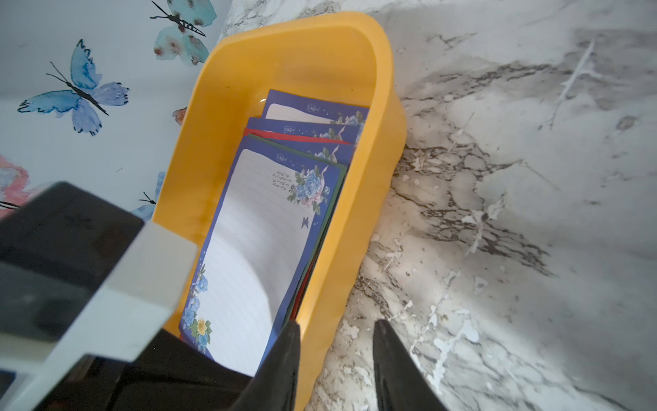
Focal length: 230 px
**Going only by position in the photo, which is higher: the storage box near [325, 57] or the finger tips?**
The storage box near [325, 57].

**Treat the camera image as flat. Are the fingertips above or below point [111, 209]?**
Below.

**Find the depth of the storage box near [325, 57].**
169 millimeters.

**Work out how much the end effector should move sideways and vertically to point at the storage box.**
Left by 5 millimeters and up by 102 millimeters.

